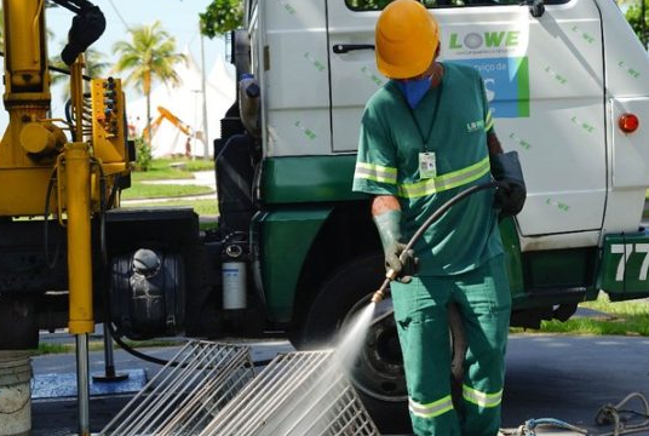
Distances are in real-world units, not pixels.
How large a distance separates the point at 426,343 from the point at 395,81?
109 centimetres

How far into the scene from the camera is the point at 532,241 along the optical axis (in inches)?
245

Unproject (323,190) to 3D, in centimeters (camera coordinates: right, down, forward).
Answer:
(0, -13, 610)

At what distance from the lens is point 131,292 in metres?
6.18

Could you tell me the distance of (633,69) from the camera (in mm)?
6297

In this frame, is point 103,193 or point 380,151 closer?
point 380,151

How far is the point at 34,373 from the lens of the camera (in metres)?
8.58

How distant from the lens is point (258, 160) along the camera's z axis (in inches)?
256

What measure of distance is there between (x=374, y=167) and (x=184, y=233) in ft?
4.96

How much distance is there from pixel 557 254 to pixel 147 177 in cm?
3968

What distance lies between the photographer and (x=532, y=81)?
623 cm

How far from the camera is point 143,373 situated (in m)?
8.31

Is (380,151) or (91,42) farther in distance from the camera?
(91,42)

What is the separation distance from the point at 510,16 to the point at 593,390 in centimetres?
235

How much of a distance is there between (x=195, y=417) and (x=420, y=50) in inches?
89.3

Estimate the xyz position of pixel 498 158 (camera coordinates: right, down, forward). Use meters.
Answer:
(0.73, -0.25, 5.42)

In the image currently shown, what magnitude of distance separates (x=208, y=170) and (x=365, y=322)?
4836 centimetres

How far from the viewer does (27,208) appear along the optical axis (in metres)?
6.46

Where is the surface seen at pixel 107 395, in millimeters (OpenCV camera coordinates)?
(-1313, 1073, 7579)

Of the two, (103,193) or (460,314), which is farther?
(103,193)

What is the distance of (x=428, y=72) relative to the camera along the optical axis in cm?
523
